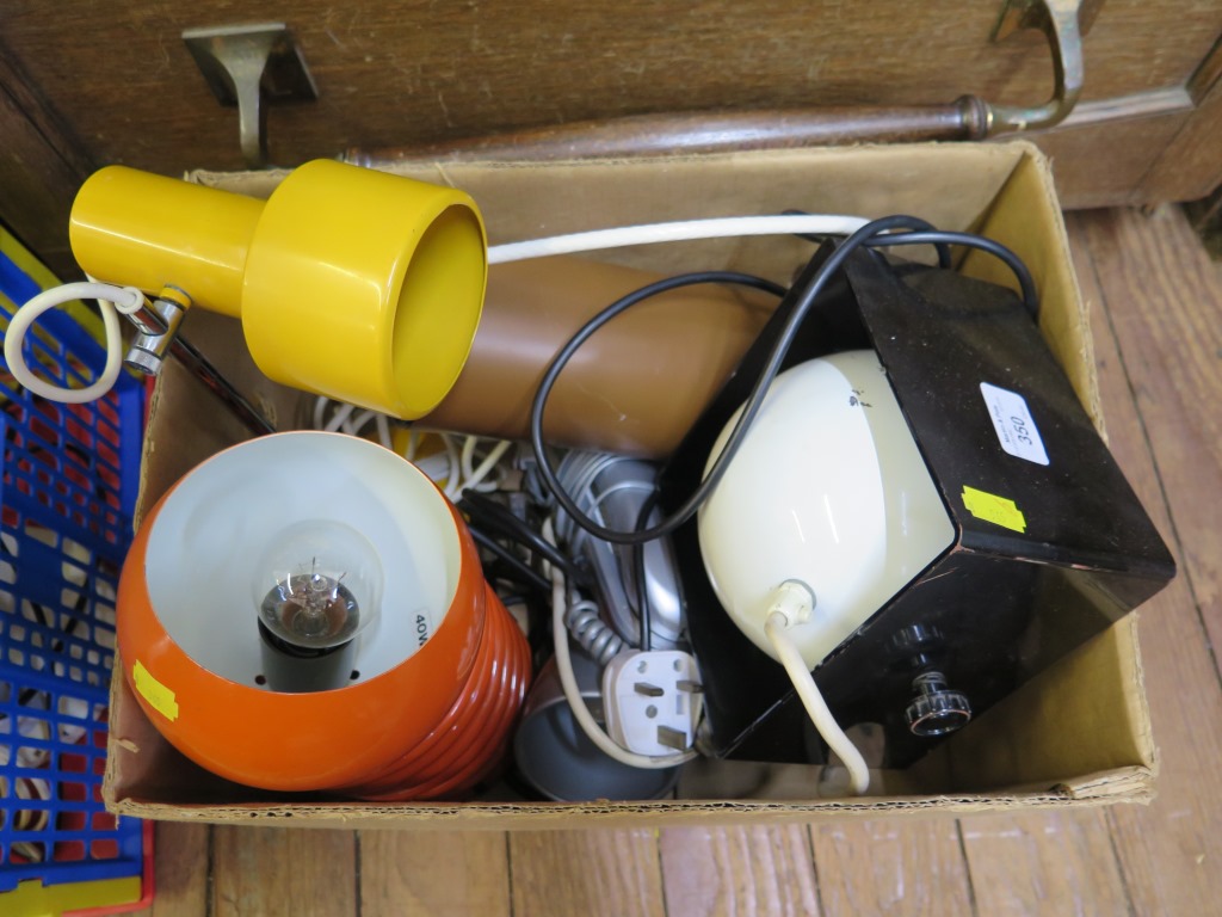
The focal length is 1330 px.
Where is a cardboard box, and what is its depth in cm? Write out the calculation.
Location: (530, 202)
Endpoints: (119, 664), (1096, 422)
Size in the image = √((1096 − 119)² + (664 − 422)²) = 1007 px
Actual size ≈ 51.3 cm
Distance = focal length × actual size / size in the image = 1330 × 51.3 / 1007 = 67.8 cm
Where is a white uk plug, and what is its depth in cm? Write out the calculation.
Location: (653, 701)
Endpoints: (645, 652), (661, 755)
Size in the image = √((661 − 645)² + (755 − 652)²) = 104 px
Actual size ≈ 5.1 cm
Distance = focal length × actual size / size in the image = 1330 × 5.1 / 104 = 65.2 cm
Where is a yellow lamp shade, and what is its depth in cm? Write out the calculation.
Location: (308, 270)
Endpoints: (73, 208), (476, 318)
Size in the image = √((476 − 73)² + (318 − 208)²) = 418 px
Actual size ≈ 16.8 cm
Distance = focal length × actual size / size in the image = 1330 × 16.8 / 418 = 53.5 cm
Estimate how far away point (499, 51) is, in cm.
68.5
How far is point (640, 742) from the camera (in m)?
0.645
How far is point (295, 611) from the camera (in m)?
0.584
